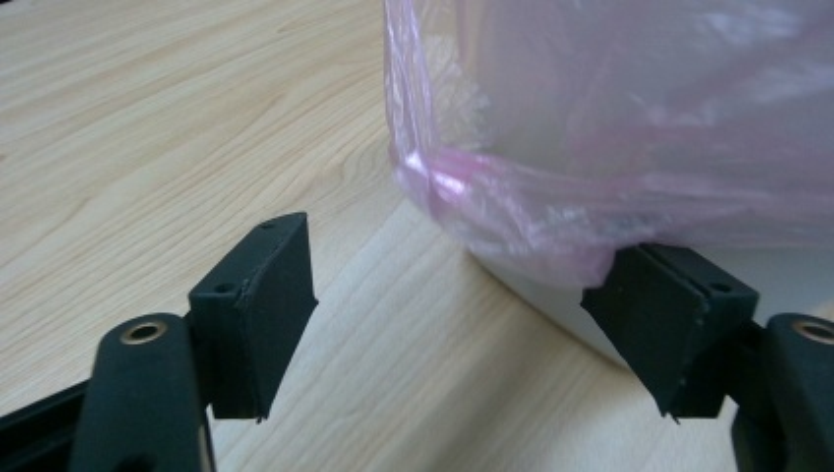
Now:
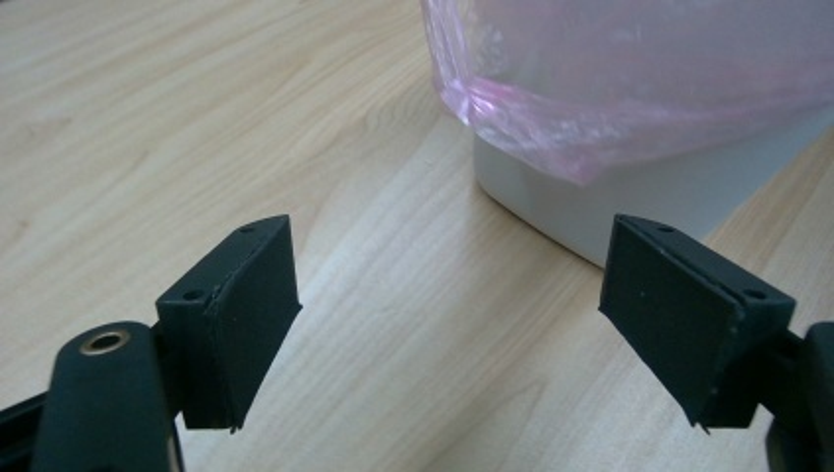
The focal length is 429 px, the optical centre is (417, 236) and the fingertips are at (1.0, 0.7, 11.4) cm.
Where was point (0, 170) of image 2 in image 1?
out of view
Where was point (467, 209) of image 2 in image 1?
[456, 280]
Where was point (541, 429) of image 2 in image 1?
out of view
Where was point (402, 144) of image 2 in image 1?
[383, 198]
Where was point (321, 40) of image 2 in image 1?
[299, 73]
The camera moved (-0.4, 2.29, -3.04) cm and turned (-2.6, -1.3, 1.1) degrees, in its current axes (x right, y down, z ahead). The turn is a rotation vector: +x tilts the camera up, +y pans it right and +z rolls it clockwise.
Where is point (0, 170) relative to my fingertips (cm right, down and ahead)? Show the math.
Match in image 1: out of view, so can't triangulate
Estimated depth ≈ 23.1 cm
Right of the camera ≈ -22.6 cm
Down from the camera ≈ -3.6 cm
From the fingertips = (right, down, depth) - fingertips = (-22.6, -3.6, 23.1) - (1.0, 0.7, 11.4) = (-23.6, -4.3, 11.7) cm
Would closing now pinch that exact spot? no
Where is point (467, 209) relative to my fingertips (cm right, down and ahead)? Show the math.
Match in image 1: (456, 280)
Lens distortion: small
Without the rotation = (456, 280) rotated by (2.6, 1.3, -1.1) degrees = (466, 260)
Disparity in y = 260 - 209 = 51 px
Pixels from centre = 260 - 236 = 24 px
Depth = (focal length * move down - pixels from centre * move ahead) / disparity = (429 * 2.29 - 24 * (-3.04)) / 51 = (982.41 - (-72.96)) / 51 = 1055.37 / 51 = 20.7 cm
Right of the camera = (x - centre x) * depth / focal length = (467 - 417) * 20.7 / 429 = 2.4 cm
Down from the camera = (y - centre y) * depth / focal length = (209 - 236) * 20.7 / 429 = -1.3 cm
From the fingertips = (right, down, depth) - fingertips = (2.4, -1.3, 20.7) - (1.0, 0.7, 11.4) = (1.4, -2.0, 9.3) cm
Would closing now pinch that exact spot? no
